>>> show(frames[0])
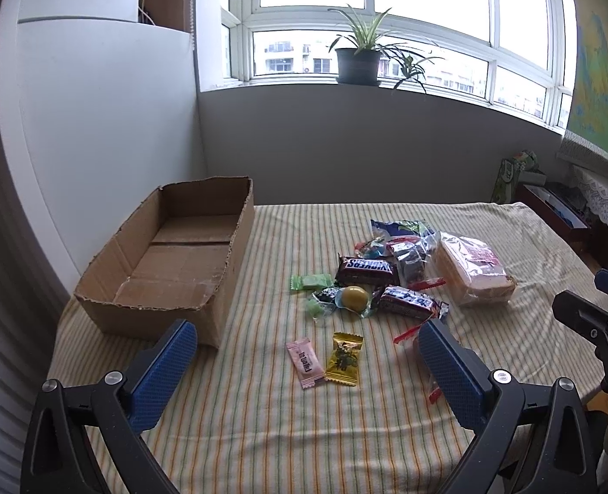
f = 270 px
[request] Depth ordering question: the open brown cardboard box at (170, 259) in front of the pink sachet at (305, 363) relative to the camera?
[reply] no
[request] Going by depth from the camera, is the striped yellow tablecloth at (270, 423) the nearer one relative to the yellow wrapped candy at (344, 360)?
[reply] yes
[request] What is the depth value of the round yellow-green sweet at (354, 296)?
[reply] 26.2cm
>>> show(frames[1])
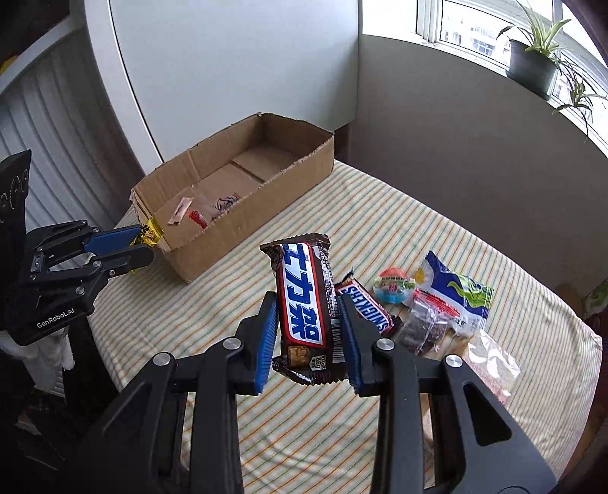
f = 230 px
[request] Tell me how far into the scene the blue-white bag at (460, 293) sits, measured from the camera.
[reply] 19.3cm
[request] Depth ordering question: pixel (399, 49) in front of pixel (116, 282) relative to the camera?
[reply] no
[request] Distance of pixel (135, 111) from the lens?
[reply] 24.5cm
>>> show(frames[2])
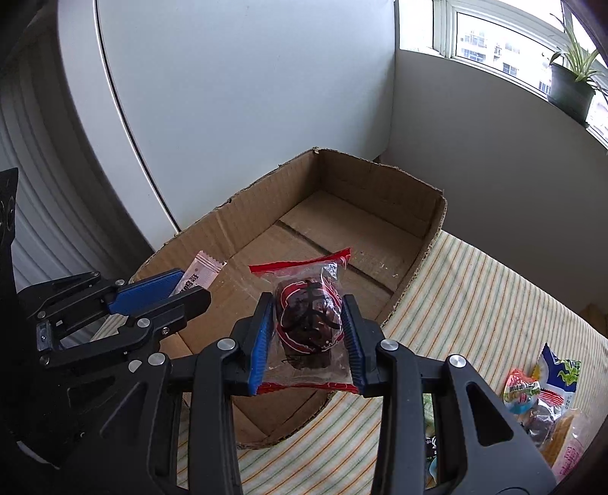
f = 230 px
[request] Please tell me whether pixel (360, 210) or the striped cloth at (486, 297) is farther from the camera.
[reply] pixel (360, 210)
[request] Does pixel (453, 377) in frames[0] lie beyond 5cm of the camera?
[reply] yes
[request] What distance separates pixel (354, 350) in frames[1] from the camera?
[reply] 7.8cm
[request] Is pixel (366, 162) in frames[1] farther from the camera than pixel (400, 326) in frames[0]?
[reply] yes
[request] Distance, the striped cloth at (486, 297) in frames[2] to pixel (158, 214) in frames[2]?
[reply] 35.9cm
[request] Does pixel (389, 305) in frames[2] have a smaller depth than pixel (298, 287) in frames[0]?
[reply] yes
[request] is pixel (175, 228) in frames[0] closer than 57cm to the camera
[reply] yes
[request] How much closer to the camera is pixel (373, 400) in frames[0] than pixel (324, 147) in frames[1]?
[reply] 8.8cm
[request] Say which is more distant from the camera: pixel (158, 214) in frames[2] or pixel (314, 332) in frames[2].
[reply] pixel (158, 214) in frames[2]
